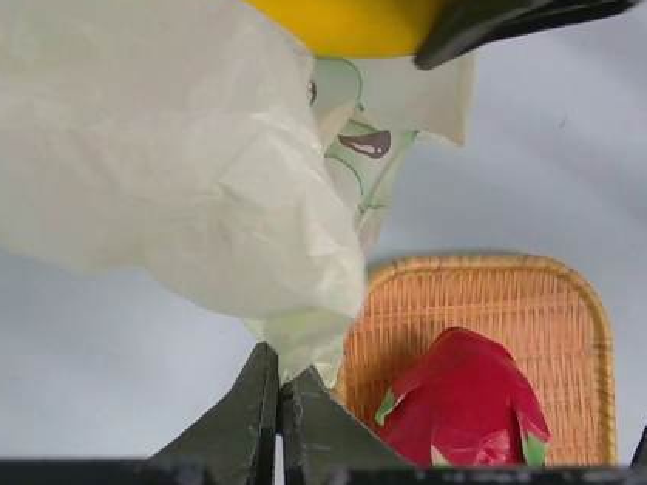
How far do the fingertips need to slide left or right to match up with the red dragon fruit?
(a) right: 9.4 cm
(b) left: 9.4 cm
-> (a)
distance from camera to the red dragon fruit?
(a) 54.5 cm
(b) 17.7 cm
(c) 31.0 cm
-> (c)
